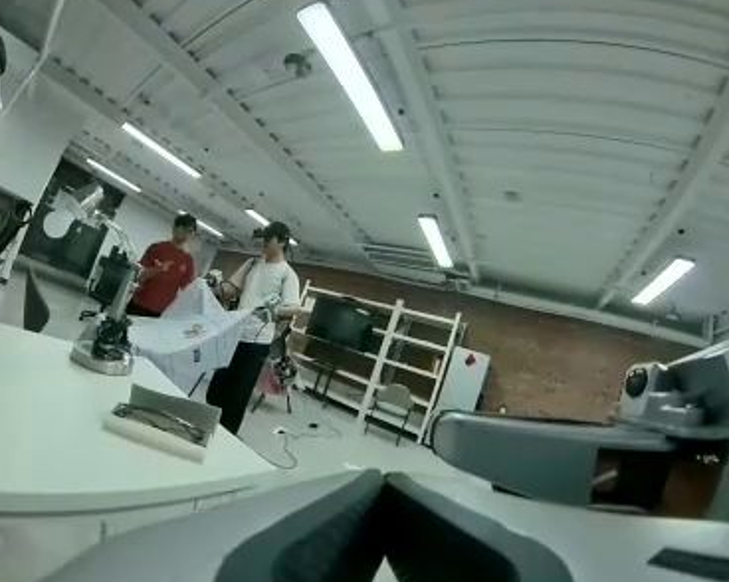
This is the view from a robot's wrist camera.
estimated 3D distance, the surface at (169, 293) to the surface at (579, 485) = 2.81 meters.
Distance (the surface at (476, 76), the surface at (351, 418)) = 4.13 meters.
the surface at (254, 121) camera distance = 2.87 meters.
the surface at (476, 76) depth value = 1.70 meters.
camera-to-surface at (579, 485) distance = 0.09 meters.
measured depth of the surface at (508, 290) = 4.47 meters.
